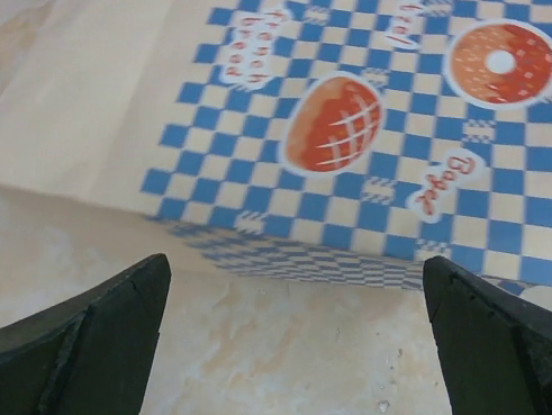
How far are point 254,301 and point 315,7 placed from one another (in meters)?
0.223

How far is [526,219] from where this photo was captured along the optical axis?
0.152 m

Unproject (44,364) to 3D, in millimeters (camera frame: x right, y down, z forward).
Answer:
(-41, 28, 79)

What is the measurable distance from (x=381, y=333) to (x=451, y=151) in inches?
8.68

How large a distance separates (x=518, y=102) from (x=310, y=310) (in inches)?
9.02

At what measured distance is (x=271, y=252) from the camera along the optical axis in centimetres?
20.3

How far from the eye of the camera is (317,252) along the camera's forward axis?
7.02 inches

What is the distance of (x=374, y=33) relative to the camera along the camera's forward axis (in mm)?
210

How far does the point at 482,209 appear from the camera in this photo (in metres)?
0.157

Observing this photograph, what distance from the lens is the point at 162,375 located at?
327mm

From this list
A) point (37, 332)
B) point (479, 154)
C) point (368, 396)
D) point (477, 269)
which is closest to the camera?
point (37, 332)

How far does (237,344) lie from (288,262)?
0.147 meters

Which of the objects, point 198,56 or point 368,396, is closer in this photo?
point 198,56

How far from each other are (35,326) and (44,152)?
0.143 m

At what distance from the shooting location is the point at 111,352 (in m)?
0.107

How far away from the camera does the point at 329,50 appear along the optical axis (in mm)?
209

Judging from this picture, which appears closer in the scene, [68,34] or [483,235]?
[483,235]

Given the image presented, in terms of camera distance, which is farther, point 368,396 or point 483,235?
point 368,396

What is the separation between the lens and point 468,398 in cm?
10.9

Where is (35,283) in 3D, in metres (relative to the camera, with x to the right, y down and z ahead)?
(-0.184, 0.058, 0.340)

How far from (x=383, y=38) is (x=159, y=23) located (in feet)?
0.377

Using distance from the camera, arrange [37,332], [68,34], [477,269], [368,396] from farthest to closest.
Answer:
1. [368,396]
2. [68,34]
3. [477,269]
4. [37,332]

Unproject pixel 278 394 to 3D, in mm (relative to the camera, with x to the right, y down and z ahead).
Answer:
(2, 142, 331)
